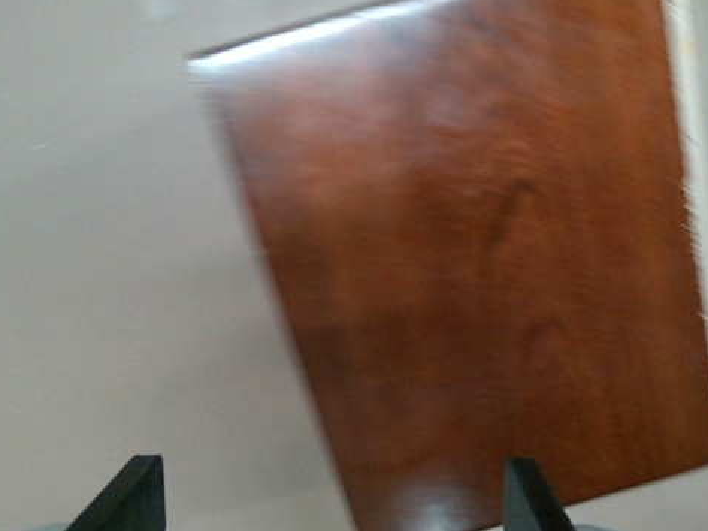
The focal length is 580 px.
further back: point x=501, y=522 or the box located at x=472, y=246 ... point x=501, y=522
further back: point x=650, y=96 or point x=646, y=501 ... point x=646, y=501
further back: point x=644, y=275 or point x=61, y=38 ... point x=61, y=38
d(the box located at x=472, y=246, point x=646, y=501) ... 19 inches
